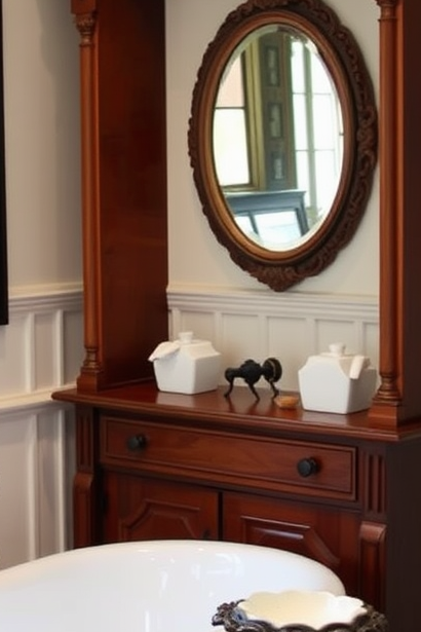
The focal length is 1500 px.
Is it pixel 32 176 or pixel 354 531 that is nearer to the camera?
pixel 354 531

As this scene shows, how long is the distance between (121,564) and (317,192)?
3.50ft

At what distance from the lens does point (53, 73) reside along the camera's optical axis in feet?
13.7

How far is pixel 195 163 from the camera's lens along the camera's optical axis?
13.6ft

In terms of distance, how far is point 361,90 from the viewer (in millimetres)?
3776

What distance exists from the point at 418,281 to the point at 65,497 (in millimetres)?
1271

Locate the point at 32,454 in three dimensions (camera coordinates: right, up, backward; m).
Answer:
(-0.49, -0.38, -4.11)

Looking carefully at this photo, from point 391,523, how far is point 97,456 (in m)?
0.92

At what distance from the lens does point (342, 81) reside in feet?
12.4

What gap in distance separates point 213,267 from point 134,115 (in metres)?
0.46

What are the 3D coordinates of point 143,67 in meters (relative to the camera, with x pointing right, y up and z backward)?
(-0.18, 0.67, -4.14)

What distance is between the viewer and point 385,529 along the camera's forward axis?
3.41m

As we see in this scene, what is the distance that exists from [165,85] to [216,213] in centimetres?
40

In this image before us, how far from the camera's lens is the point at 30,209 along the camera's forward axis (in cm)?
412

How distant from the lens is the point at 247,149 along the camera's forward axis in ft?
13.2

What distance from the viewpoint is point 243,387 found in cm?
405

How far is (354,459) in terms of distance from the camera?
3.46 metres

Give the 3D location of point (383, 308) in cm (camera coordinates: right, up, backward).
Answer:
(39, 1, -345)

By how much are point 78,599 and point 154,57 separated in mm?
1510

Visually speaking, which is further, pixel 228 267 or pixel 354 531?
pixel 228 267
